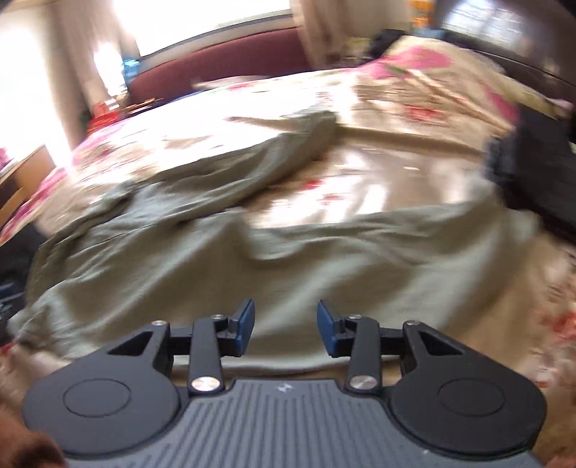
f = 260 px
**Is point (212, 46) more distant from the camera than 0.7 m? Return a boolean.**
True

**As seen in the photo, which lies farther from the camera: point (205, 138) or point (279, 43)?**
Point (279, 43)

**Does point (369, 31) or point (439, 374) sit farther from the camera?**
Point (369, 31)

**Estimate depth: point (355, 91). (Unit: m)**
0.668 m

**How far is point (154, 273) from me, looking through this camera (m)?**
0.263 m

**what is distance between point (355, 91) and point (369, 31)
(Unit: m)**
1.711 m

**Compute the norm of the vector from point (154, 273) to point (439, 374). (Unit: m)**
0.275 m

